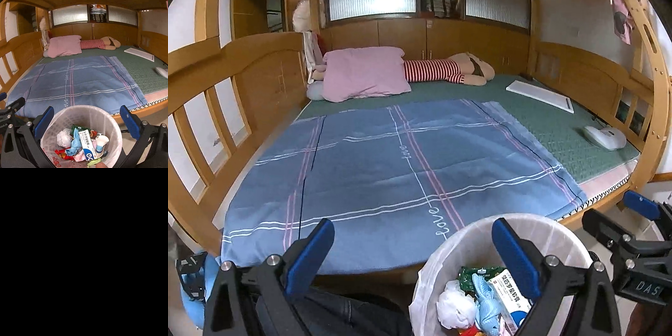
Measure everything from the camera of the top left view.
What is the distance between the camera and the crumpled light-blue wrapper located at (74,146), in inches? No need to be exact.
9 inches
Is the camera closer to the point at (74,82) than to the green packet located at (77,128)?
no
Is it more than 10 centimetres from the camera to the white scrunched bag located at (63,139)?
yes
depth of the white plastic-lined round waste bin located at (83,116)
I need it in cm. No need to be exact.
31 centimetres
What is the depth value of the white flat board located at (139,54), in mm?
929 millimetres
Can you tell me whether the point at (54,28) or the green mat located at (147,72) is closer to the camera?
the green mat located at (147,72)
